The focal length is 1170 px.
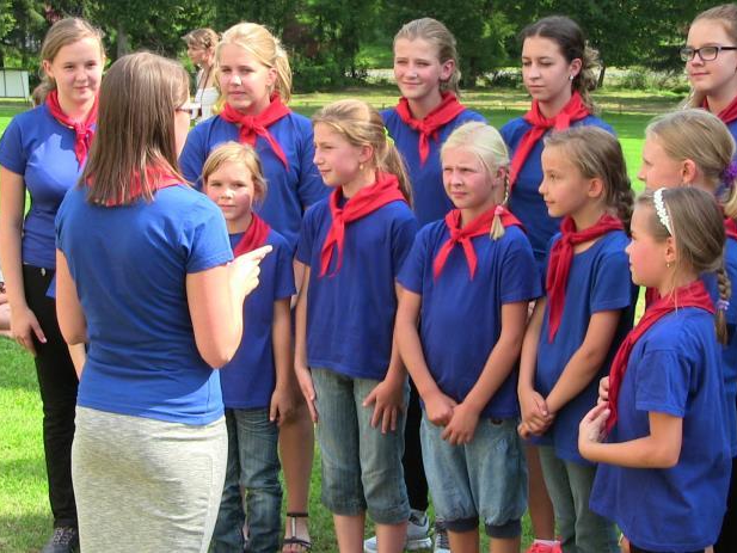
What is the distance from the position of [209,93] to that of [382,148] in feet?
13.5

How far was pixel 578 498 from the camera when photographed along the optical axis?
3.94m

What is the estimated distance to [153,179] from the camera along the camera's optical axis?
320 cm

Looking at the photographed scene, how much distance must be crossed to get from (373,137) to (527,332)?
95 cm

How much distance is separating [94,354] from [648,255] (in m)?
1.64

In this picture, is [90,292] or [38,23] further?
[38,23]

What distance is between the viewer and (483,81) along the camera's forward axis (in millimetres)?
59406

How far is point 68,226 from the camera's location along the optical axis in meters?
3.28

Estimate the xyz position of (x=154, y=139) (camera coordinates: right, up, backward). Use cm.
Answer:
(-59, 38, -325)

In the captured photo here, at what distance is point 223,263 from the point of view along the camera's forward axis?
3246 millimetres

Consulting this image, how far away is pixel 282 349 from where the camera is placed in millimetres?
4584

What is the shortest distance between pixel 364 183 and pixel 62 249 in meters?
1.43

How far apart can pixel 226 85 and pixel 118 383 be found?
187 centimetres

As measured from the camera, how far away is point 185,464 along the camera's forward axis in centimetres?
334

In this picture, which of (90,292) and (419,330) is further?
(419,330)

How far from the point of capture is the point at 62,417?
4.97 meters

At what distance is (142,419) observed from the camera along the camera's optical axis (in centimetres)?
329

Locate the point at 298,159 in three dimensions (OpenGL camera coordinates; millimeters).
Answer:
(-297, 493, -4928)

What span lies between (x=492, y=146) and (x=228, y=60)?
50.5 inches

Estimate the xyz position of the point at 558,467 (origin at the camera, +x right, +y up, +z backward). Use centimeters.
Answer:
(66, -66, -406)

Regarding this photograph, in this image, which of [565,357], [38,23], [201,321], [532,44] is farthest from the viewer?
[38,23]

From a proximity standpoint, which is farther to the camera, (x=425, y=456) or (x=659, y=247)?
(x=425, y=456)

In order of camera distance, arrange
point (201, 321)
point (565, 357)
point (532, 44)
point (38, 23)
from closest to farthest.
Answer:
point (201, 321), point (565, 357), point (532, 44), point (38, 23)
